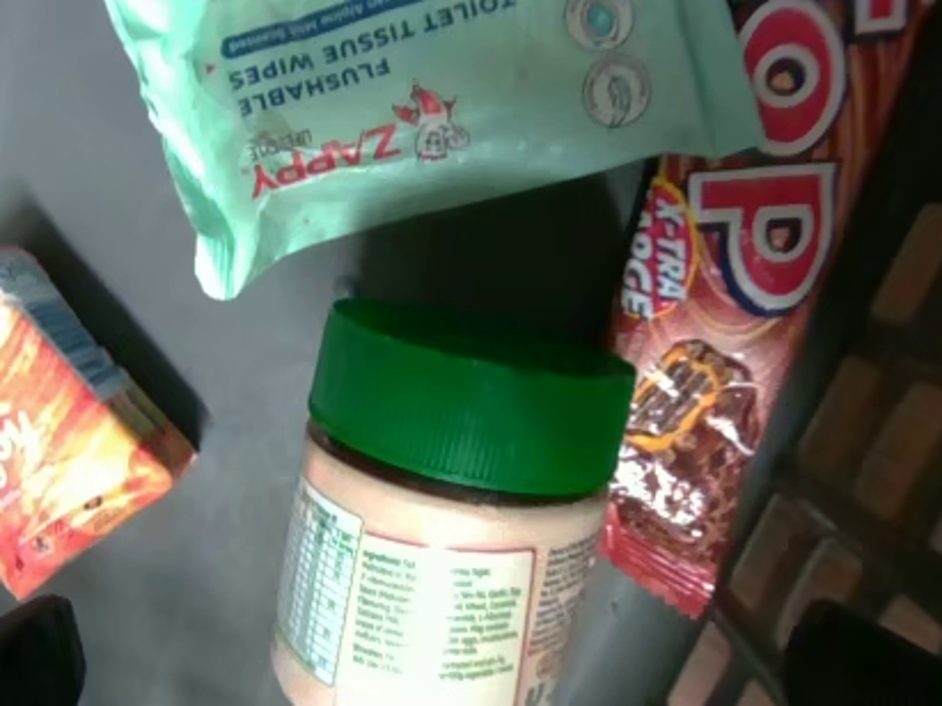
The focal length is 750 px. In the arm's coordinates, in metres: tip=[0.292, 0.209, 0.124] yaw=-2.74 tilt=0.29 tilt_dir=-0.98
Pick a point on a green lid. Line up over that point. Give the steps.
Green lid: pixel (484, 409)
Where the gripper would land: (433, 533)
Error right in the image ~ 0.008 m
Error up in the image ~ 0.022 m
Image right, in the arm's axes = (cos(yaw), sin(yaw)) = (cos(-2.74), sin(-2.74)) = (-0.920, -0.391)
Image up, in the arm's axes = (-sin(yaw), cos(yaw)) = (0.391, -0.920)
Move = error right * image right + error up * image up = 0.008 * (-0.920, -0.391) + 0.022 * (0.391, -0.920) = (0.001, -0.023) m
Goal = tip + move = (0.292, 0.209) + (0.001, -0.023) = (0.293, 0.186) m
Length of the move = sqrt(0.001**2 + (-0.023)**2) = 0.023 m
Lined up before moving (within 0.02 m)? 0.023 >= 0.02, so no
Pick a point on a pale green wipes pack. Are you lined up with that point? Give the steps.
Pale green wipes pack: pixel (372, 92)
Where the gripper would land: (433, 533)
Error right in the image ~ -0.016 m
Error up in the image ~ 0.081 m
Image right, in the arm's axes = (cos(yaw), sin(yaw)) = (cos(-2.74), sin(-2.74)) = (-0.920, -0.391)
Image up, in the arm's axes = (-sin(yaw), cos(yaw)) = (0.391, -0.920)
Move = error right * image right + error up * image up = -0.016 * (-0.920, -0.391) + 0.081 * (0.391, -0.920) = (0.046, -0.068) m
Goal = tip + move = (0.292, 0.209) + (0.046, -0.068) = (0.338, 0.141) m
Length of the move = sqrt(0.046**2 + (-0.068)**2) = 0.082 m
Lined up (within 0.02 m)? 0.082 >= 0.02, so no
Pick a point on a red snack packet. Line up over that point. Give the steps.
Red snack packet: pixel (746, 214)
Where the gripper would land: (433, 533)
Error right in the image ~ 0.066 m
Error up in the image ~ 0.058 m
Image right, in the arm's axes = (cos(yaw), sin(yaw)) = (cos(-2.74), sin(-2.74)) = (-0.920, -0.391)
Image up, in the arm's axes = (-sin(yaw), cos(yaw)) = (0.391, -0.920)
Move = error right * image right + error up * image up = 0.066 * (-0.920, -0.391) + 0.058 * (0.391, -0.920) = (-0.038, -0.079) m
Goal = tip + move = (0.292, 0.209) + (-0.038, -0.079) = (0.254, 0.130) m
Length of the move = sqrt((-0.038)**2 + (-0.079)**2) = 0.088 m
Lined up before moving (within 0.02 m)? 0.088 >= 0.02, so no
